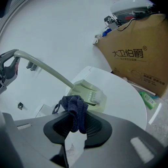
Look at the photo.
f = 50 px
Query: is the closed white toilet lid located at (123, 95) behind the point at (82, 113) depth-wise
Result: yes
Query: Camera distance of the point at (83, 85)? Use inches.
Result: approx. 7.1 in
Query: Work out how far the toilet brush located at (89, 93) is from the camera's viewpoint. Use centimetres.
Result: approx. 17.8 cm
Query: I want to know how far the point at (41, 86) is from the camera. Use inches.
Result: approx. 24.8 in
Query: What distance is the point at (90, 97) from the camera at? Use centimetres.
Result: approx. 16.9 cm
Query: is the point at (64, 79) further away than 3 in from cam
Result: yes
